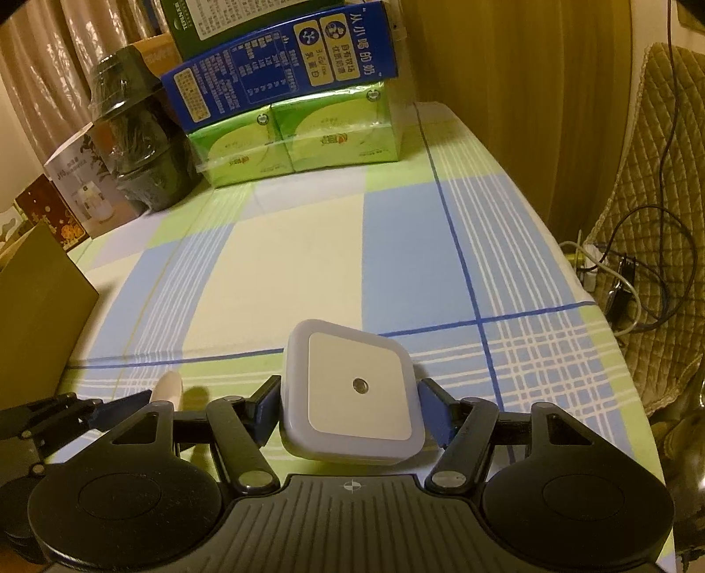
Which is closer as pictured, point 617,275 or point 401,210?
point 401,210

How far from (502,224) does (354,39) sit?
232mm

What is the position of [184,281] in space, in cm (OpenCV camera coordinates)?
(-16.6, -2.3, 29.8)

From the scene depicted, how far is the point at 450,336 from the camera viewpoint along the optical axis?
197mm

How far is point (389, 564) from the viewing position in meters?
0.037

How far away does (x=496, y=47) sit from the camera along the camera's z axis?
15.47 inches

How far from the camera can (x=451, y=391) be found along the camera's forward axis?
174 millimetres

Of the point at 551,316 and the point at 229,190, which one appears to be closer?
the point at 551,316

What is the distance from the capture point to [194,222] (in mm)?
375

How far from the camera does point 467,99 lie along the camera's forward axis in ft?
1.560

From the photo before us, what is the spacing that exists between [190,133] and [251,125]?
0.097 metres

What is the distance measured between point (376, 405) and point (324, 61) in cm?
33.0

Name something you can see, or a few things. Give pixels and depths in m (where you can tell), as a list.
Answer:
- brown cardboard box [35,318]
- white square night light [352,388]: 0.123 m
- humidifier box [83,194]: 0.391 m

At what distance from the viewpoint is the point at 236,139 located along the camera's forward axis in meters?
0.353

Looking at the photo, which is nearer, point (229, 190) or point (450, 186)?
point (450, 186)

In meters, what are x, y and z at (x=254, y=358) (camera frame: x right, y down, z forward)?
(-0.067, 0.037, 0.220)

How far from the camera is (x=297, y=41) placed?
0.838 feet

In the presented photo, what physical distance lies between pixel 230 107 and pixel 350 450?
38.7 centimetres
